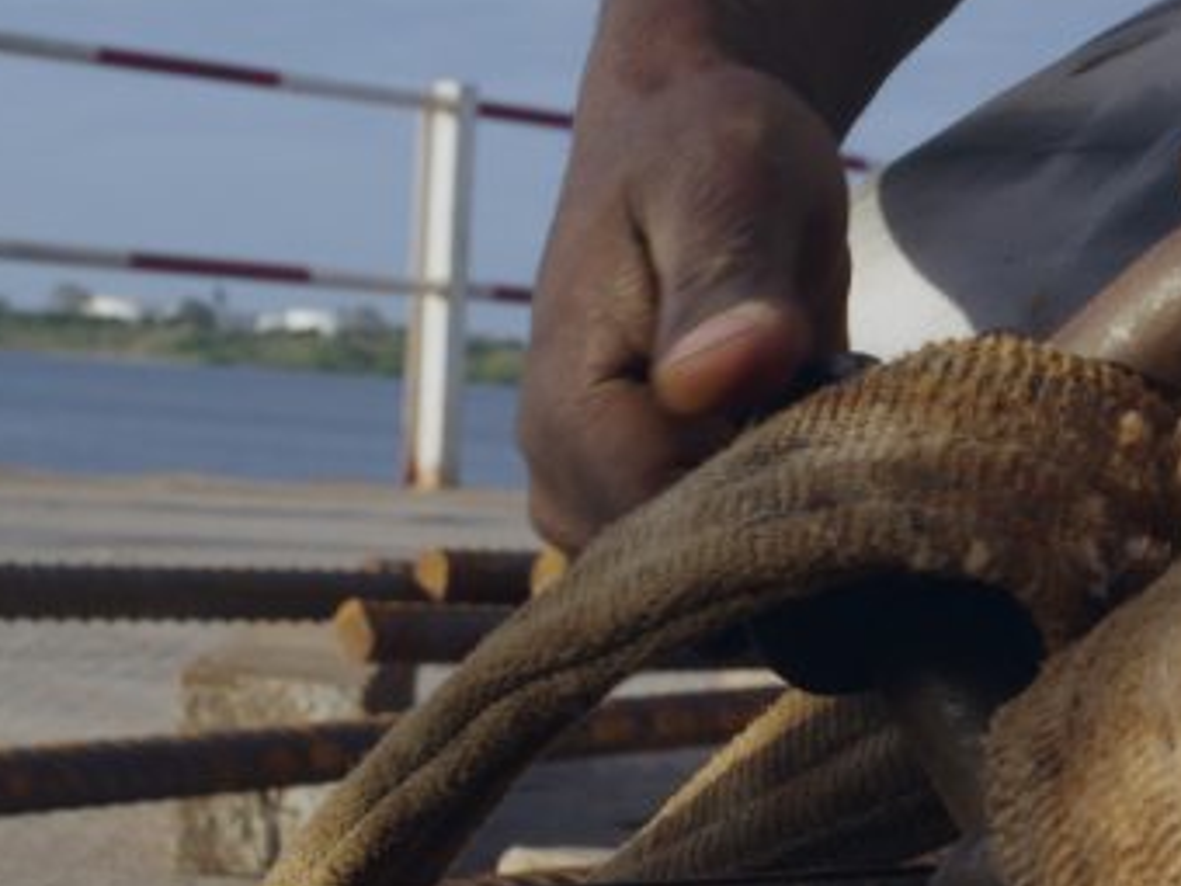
The camera sees the surface at 824,606 at a depth of 87.0 cm.
Between the surface at 620,477 and the metal hook seen at 1179,356, the one that lies farther from the camera is the surface at 620,477.
Along the camera's viewing axis, the frayed burlap strap seen at 772,547 is 84.6 cm out.
Measured from the camera, the surface at 595,470 is 102.6 cm away.
The distance between the lens and the surface at 741,126 is 107.1 cm.
Going straight from the frayed burlap strap seen at 772,547 to the metal hook seen at 1179,356 covers 7.5 cm.
